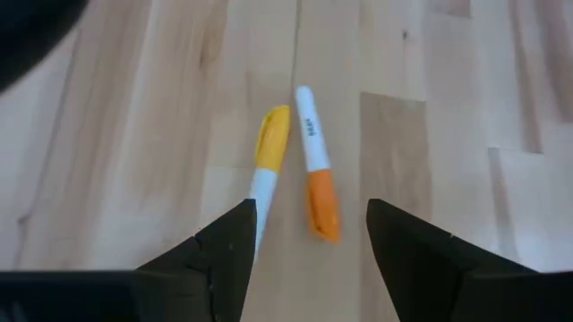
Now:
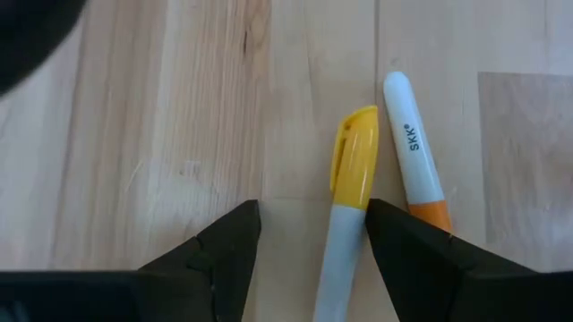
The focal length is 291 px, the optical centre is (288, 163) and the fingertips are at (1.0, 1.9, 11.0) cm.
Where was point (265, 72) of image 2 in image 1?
[214, 82]
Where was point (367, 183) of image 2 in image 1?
[279, 156]
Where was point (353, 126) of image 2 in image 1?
[273, 119]
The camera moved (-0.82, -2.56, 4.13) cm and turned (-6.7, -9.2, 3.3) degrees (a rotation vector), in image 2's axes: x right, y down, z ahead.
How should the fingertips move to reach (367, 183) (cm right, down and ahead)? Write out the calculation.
Same point in image 1: (279, 156)
Lens distortion: small
With the camera's turn undone = (279, 156) rotated by (6.7, 9.2, -3.3) degrees = (325, 121)
Shift in y = 121 - 183 = -62 px
Pixels from centre = 121 - 163 = -42 px
Depth = (focal length * move down - pixels from centre * move ahead) / shift = (291 * (-2.56) - (-42) * 4.13) / (-62) = (-744.96 - (-173.46)) / (-62) = -571.5 / (-62) = 9.2 cm
Right of the camera = (x - centre x) * depth / focal length = (367 - 288) * 9.2 / 291 = 2.5 cm
Down from the camera = (y - centre y) * depth / focal length = (183 - 163) * 9.2 / 291 = 0.6 cm
From the fingertips = (right, down, depth) - fingertips = (2.5, 0.6, 9.2) - (1.0, 1.9, 11.0) = (1.5, -1.3, -1.8) cm
Is that point where the fingertips would close? maybe
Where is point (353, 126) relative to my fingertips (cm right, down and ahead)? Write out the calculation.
Same point in image 1: (273, 119)
Lens distortion: small
With the camera's turn undone = (273, 119) rotated by (6.7, 9.2, -3.3) degrees = (317, 83)
Shift in y = 83 - 126 = -43 px
Pixels from centre = 83 - 163 = -80 px
Depth = (focal length * move down - pixels from centre * move ahead) / shift = (291 * (-2.56) - (-80) * 4.13) / (-43) = (-744.96 - (-330.4)) / (-43) = -414.56 / (-43) = 9.6 cm
Right of the camera = (x - centre x) * depth / focal length = (353 - 288) * 9.6 / 291 = 2.1 cm
Down from the camera = (y - centre y) * depth / focal length = (126 - 163) * 9.6 / 291 = -1.2 cm
From the fingertips = (right, down, depth) - fingertips = (2.1, -1.2, 9.6) - (1.0, 1.9, 11.0) = (1.1, -3.1, -1.4) cm
Is that point where the fingertips would close? no
